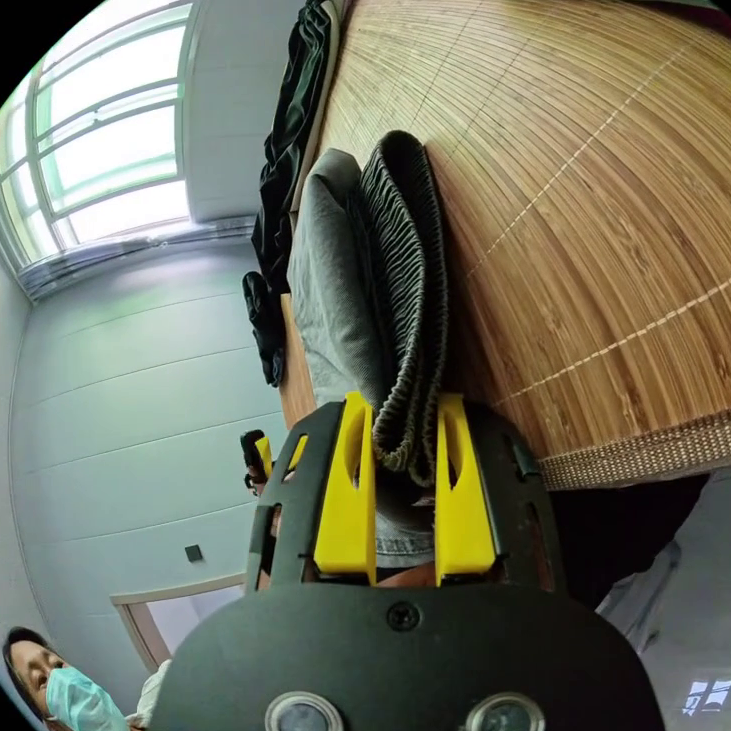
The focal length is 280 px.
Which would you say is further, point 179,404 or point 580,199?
point 179,404

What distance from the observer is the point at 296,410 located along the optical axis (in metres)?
1.061

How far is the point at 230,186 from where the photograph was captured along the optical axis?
1.931 metres

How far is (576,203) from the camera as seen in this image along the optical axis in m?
0.076

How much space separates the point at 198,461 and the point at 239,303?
1.316 m

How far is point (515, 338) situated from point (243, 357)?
2.253 metres

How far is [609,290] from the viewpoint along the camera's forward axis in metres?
0.071

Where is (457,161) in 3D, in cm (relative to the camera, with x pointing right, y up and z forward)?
(4.8, 12.0, 13.4)

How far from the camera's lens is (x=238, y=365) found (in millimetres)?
2082

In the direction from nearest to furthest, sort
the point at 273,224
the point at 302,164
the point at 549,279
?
the point at 549,279
the point at 302,164
the point at 273,224

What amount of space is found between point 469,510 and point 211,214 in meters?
2.849

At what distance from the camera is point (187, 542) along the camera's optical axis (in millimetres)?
1444

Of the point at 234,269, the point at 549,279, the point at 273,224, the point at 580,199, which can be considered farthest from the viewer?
the point at 234,269

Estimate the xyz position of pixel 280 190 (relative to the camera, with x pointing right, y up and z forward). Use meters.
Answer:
(-0.202, 0.398, 0.565)

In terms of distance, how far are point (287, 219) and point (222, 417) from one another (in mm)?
1690

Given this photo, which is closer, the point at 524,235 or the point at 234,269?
the point at 524,235

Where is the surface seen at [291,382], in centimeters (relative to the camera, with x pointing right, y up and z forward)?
(-28.6, -6.0, 106.4)

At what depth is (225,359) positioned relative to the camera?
81.43 inches

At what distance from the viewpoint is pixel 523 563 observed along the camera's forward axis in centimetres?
4.7

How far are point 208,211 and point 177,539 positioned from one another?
100.05 inches

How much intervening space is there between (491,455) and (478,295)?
8.9cm

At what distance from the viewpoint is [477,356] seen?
0.142 m

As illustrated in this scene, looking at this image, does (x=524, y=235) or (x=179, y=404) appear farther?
(x=179, y=404)
